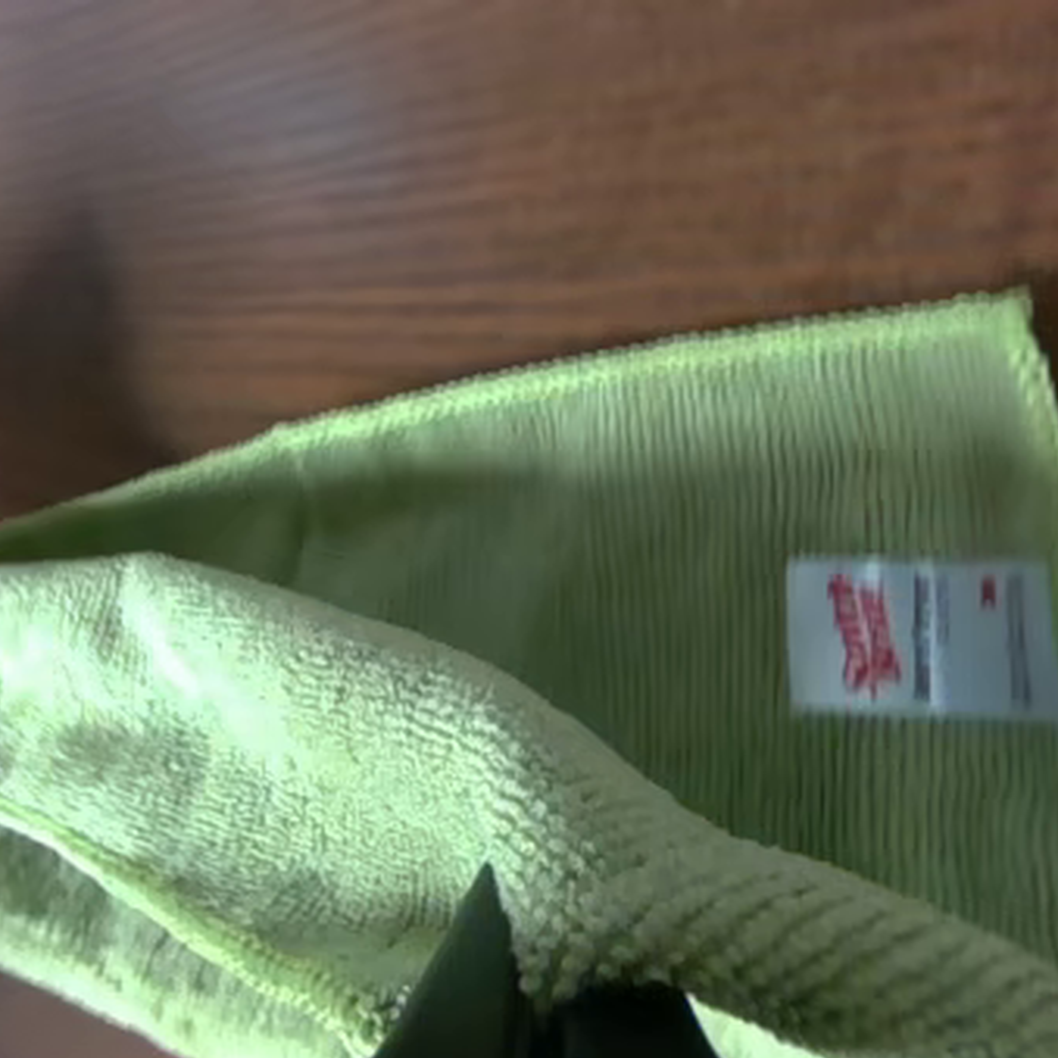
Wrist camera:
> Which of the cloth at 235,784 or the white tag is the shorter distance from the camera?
white tag
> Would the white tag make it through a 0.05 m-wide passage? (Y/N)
Y.
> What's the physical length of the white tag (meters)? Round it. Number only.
0.04
